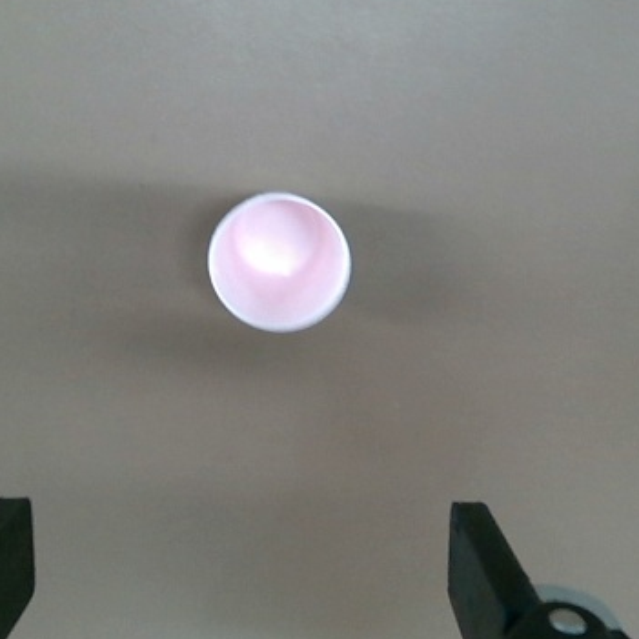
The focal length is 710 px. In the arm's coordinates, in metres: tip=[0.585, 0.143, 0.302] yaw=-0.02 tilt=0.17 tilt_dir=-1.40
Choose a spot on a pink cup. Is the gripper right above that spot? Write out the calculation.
Pink cup: pixel (277, 255)
Where the gripper would land: (258, 232)
Offset right in the image ≈ 0.012 m
Offset up in the image ≈ -0.016 m
Image right, in the arm's axes = (cos(yaw), sin(yaw)) = (cos(-0.02), sin(-0.02)) = (1.000, -0.020)
Image up, in the arm's axes = (-sin(yaw), cos(yaw)) = (0.020, 1.000)
Move = offset right × image right + offset up × image up = 0.012 × (1.000, -0.020) + (-0.016) × (0.020, 1.000) = (0.012, -0.016) m
New position = tip + move = (0.585, 0.143) + (0.012, -0.016) = (0.597, 0.127) m
Distance to move = √(0.012² + (-0.016)²) = 0.02000 m
Lined up (within 0.02 m)? 0.02000 ≥ 0.02, so no
